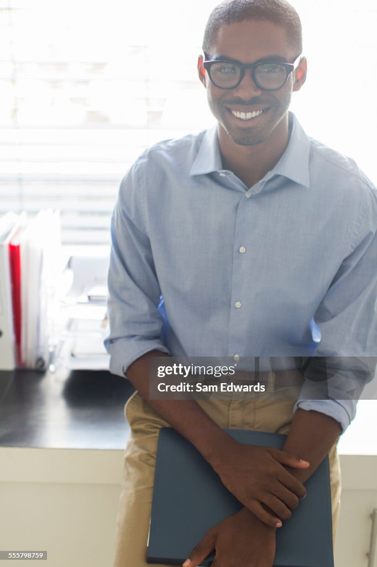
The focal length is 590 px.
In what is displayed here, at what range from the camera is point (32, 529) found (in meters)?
1.33

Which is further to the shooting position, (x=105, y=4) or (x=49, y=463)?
(x=105, y=4)

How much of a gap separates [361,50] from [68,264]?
3.17ft

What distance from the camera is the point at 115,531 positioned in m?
1.33

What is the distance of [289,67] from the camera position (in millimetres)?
1036

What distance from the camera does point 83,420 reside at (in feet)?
4.50

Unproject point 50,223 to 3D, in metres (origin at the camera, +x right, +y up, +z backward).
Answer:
(-0.36, 0.15, -1.55)

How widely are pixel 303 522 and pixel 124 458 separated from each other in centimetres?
38

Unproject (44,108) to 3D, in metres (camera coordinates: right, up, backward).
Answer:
(-0.40, 0.48, -1.63)

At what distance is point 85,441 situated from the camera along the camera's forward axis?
1.29 meters

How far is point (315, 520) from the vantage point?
101 cm

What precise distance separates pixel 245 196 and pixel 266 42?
271mm

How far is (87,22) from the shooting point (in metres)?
1.55

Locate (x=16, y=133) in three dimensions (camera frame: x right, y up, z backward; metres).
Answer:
(-0.48, 0.42, -1.66)

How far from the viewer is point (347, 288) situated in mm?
1128

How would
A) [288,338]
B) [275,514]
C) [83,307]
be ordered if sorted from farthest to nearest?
[83,307] → [288,338] → [275,514]

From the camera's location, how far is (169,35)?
1553 mm

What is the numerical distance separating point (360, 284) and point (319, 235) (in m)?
0.12

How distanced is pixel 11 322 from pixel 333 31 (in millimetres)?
1119

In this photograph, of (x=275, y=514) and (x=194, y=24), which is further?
(x=194, y=24)

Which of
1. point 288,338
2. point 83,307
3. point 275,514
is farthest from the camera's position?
point 83,307

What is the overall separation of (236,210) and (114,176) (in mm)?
647

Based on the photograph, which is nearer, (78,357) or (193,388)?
(193,388)
